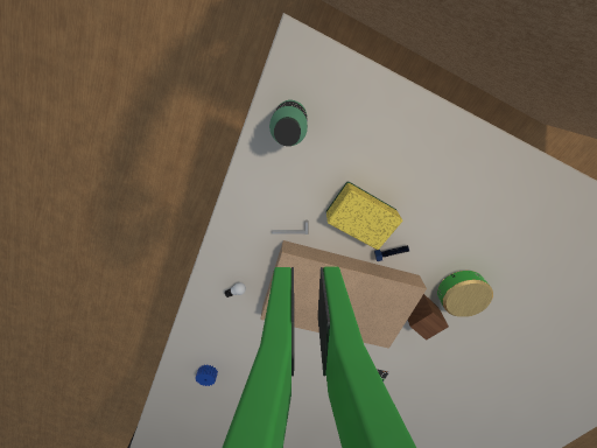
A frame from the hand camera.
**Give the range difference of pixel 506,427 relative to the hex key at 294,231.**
27 centimeters farther.

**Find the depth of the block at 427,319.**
Roughly 54 centimeters from the viewpoint.

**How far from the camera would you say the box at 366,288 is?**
About 52 centimeters.

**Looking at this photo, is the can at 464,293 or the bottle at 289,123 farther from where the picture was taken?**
My answer is the can.

